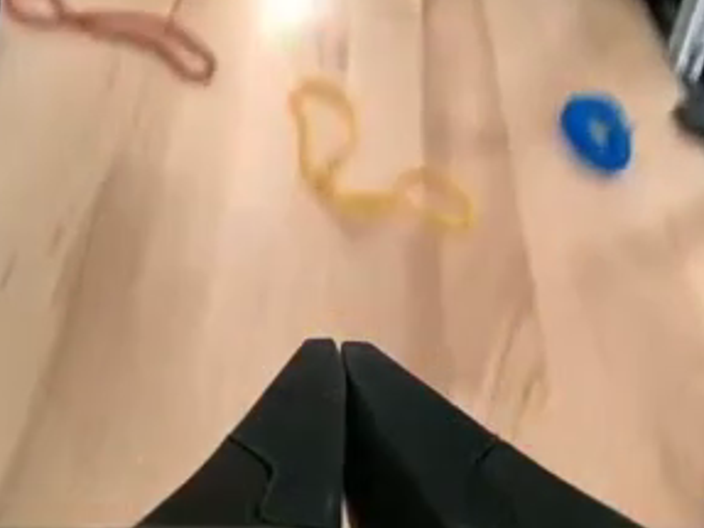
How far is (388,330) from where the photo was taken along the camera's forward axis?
304mm

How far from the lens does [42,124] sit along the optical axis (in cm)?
29.7

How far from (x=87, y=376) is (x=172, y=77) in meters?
0.16

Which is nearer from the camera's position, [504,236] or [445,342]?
[445,342]

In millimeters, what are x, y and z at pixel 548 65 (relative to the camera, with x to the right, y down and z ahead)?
(119, -122, 500)

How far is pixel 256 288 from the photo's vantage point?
28.9cm

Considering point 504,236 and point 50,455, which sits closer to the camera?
point 50,455

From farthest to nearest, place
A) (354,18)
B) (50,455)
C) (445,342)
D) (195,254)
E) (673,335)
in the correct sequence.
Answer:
(354,18) → (673,335) → (445,342) → (195,254) → (50,455)

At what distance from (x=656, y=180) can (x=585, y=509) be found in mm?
429

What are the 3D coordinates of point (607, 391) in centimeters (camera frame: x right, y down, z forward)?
(10.1, 5.1, 33.3)

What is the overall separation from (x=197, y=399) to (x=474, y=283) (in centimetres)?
13.9

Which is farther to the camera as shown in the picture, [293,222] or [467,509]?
[293,222]

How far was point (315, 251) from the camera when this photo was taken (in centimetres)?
31.4

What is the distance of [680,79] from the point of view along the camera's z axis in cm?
56.6

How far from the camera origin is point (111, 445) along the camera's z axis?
229 mm

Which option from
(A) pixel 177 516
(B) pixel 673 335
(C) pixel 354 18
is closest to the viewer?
(A) pixel 177 516

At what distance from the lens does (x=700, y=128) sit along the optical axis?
0.52 m

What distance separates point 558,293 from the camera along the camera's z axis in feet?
1.18

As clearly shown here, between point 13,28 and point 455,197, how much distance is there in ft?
0.69

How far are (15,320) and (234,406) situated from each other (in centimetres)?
7.4

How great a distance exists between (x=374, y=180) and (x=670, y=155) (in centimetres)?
22.1

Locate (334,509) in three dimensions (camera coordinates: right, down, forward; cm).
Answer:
(-0.2, 2.0, 6.7)

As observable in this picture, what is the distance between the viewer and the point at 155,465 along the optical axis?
0.758ft
